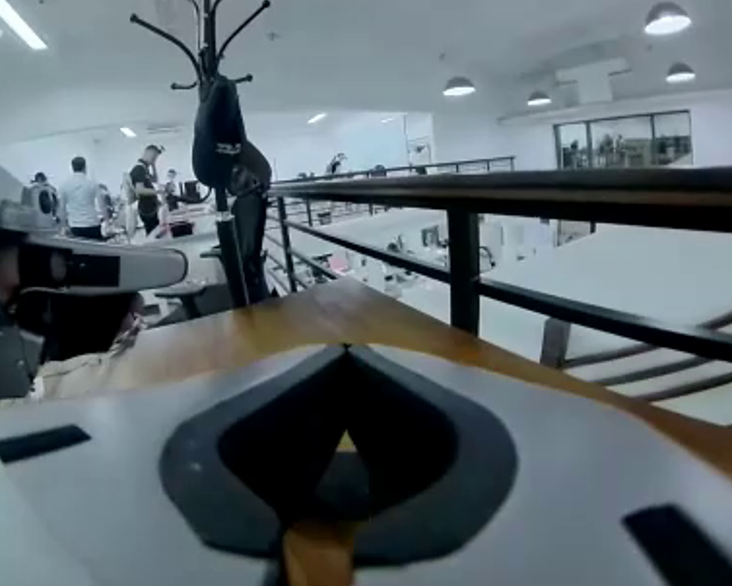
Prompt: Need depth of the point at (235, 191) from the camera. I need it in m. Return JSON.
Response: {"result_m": 0.715}

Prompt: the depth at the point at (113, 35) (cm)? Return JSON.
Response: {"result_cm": 209.7}

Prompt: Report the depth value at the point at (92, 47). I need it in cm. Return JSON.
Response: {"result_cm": 210.8}

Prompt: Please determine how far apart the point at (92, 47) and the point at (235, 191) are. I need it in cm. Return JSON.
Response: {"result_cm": 474.6}

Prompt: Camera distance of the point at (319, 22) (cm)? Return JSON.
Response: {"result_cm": 310.6}

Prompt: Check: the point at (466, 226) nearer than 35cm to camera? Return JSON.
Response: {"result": false}

